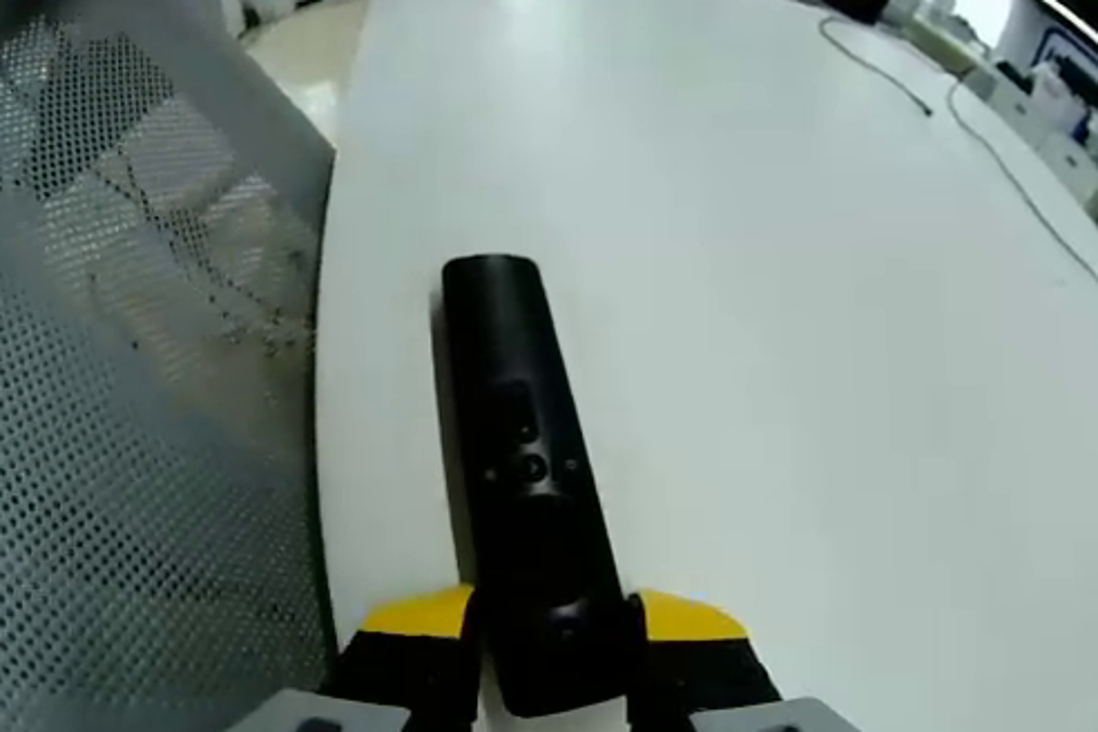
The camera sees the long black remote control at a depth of one hundred seven millimetres.
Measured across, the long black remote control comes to thirty-four millimetres.
